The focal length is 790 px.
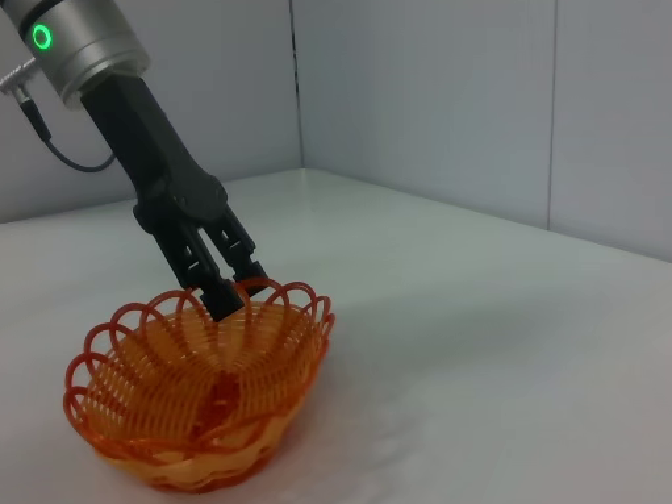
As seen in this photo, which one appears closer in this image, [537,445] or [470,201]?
[537,445]

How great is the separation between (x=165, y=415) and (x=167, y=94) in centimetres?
60.6

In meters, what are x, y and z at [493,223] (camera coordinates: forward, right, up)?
(0.728, 0.143, 0.026)

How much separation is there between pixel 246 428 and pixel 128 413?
6.5cm

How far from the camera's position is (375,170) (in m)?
0.894

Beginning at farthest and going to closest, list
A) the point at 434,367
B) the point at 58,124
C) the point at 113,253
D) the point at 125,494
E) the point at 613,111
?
1. the point at 58,124
2. the point at 113,253
3. the point at 613,111
4. the point at 434,367
5. the point at 125,494

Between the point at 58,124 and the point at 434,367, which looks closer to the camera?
the point at 434,367

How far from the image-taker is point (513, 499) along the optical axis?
332 millimetres

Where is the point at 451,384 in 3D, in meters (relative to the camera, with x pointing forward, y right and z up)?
(0.432, 0.062, -0.072)

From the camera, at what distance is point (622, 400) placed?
40.4 cm

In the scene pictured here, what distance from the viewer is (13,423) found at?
1.383ft

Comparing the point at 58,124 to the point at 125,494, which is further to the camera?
the point at 58,124

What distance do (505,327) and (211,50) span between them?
0.576 m

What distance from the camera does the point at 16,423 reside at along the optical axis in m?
0.421

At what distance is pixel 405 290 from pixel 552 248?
14.6cm

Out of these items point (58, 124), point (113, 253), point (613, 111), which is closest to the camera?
point (613, 111)

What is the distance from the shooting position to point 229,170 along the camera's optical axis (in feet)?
3.225

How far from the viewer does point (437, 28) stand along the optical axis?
0.756m

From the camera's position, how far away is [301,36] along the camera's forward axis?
0.963 metres

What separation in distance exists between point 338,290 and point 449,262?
0.330 ft

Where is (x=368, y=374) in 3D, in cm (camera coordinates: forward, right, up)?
(45.0, 1.9, -6.9)

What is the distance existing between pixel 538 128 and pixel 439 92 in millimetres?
130

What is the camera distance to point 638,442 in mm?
367
